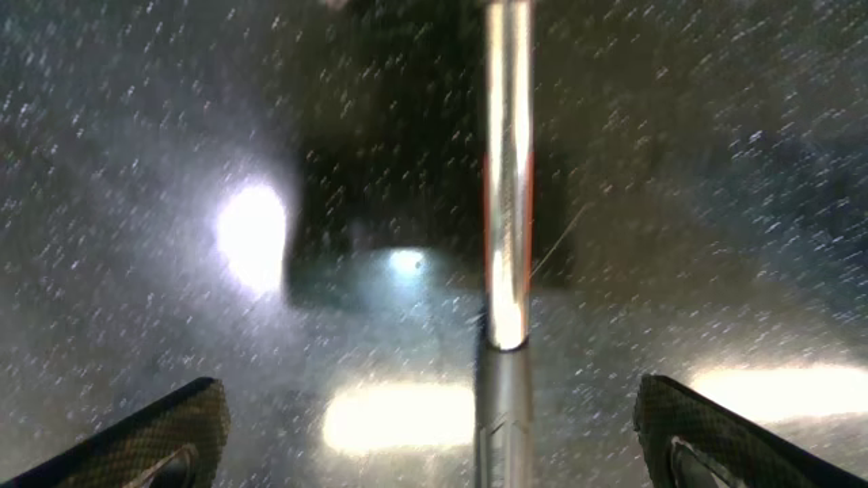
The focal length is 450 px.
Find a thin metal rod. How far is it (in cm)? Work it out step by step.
Position in the image: (502, 216)
Opposite edges: (486, 174), (530, 174)
Size in pixels = 530 - 486 = 44 px
Physical size: about 1.1 cm
Distance from the camera = focal length * physical size / size in pixels = 450 * 1.1 / 44 = 11.3 cm
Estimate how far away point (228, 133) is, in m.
0.106
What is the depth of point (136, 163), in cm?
10.9
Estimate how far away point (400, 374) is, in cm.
13.3
